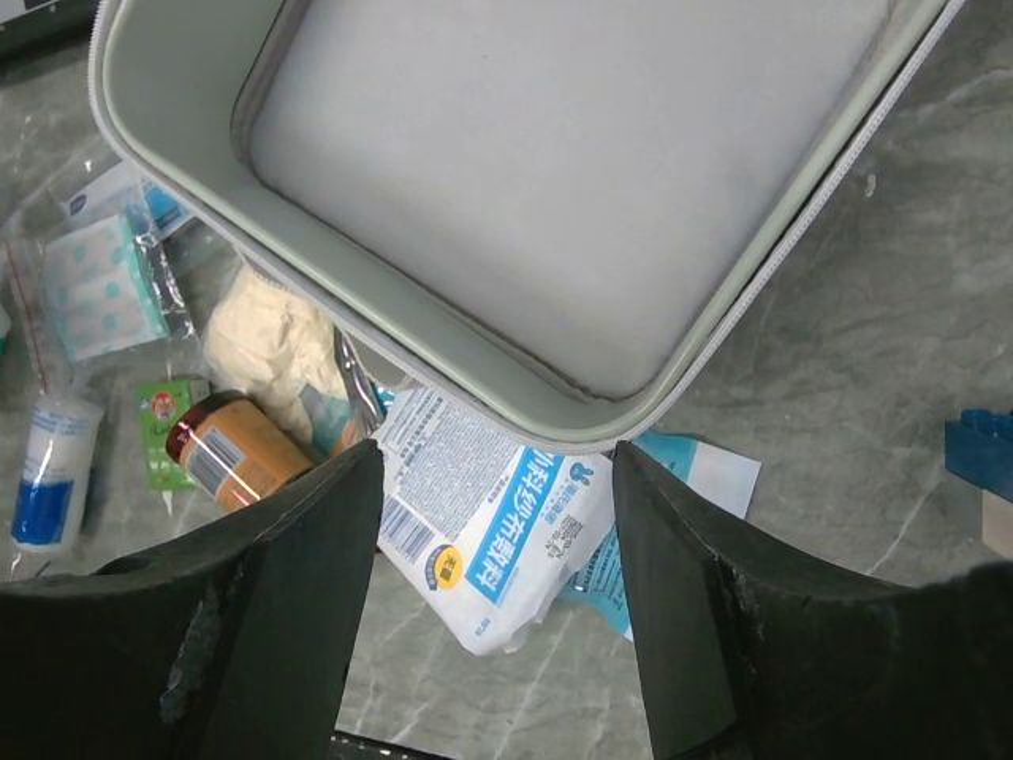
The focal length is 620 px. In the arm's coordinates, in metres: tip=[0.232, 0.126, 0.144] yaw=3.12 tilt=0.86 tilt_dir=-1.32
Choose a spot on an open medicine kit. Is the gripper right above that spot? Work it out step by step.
Open medicine kit: at (554, 173)
Where the gripper would land: (552, 425)
Offset right in the picture ≈ -0.019 m
Offset up in the picture ≈ 0.100 m
Picture right, in the arm's axes = (cos(yaw), sin(yaw)) = (cos(3.12), sin(3.12)) = (-1.000, 0.022)
Picture up, in the arm's axes = (-sin(yaw), cos(yaw)) = (-0.022, -1.000)
Move = offset right × picture right + offset up × picture up = -0.019 × (-1.000, 0.022) + 0.100 × (-0.022, -1.000) = (0.017, -0.100) m
Goal = tip + move = (0.232, 0.126) + (0.017, -0.100) = (0.249, 0.026) m
Distance to move = √(0.017² + (-0.100)²) = 0.101 m
Lined up (within 0.02 m)? 0.101 ≥ 0.02, so no
